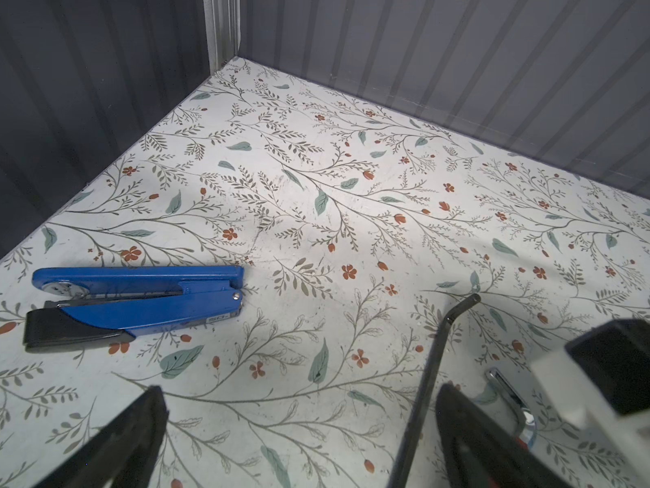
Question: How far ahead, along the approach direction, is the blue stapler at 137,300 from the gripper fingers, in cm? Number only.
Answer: 10.6

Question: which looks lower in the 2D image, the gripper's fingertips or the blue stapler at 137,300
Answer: the gripper's fingertips

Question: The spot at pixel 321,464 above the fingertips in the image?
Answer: no

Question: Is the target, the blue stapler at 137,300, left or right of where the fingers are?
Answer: left

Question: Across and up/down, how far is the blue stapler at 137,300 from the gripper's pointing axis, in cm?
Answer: left 12.0 / down 3.9

